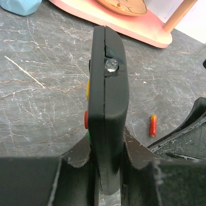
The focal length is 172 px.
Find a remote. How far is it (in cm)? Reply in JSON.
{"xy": [107, 96], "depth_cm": 6.6}
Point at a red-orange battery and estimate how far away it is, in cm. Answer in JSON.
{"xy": [153, 125], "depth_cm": 29.5}
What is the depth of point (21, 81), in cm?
22.6
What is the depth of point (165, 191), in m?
0.033
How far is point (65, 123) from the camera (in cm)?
22.5
